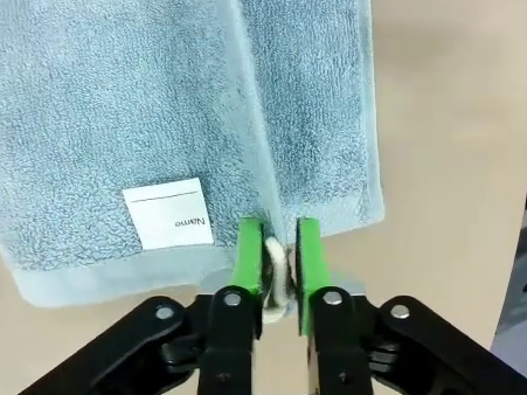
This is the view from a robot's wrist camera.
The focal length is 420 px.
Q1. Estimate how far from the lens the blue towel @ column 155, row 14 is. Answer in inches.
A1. 6.3 inches.

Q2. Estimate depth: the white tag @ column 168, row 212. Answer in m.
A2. That's 0.184 meters.

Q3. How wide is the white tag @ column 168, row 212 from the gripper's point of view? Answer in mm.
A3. Approximately 34 millimeters.

